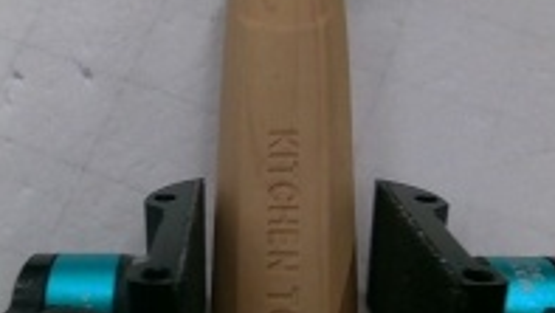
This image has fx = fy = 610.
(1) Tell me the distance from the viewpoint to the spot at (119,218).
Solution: 11.2 cm
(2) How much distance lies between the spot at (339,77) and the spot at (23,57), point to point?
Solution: 6.7 cm
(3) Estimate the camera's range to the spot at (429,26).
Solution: 12.9 cm
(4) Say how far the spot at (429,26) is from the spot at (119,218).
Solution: 7.3 cm
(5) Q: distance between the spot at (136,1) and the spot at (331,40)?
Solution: 5.1 cm
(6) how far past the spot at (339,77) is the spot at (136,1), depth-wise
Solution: 3.2 cm
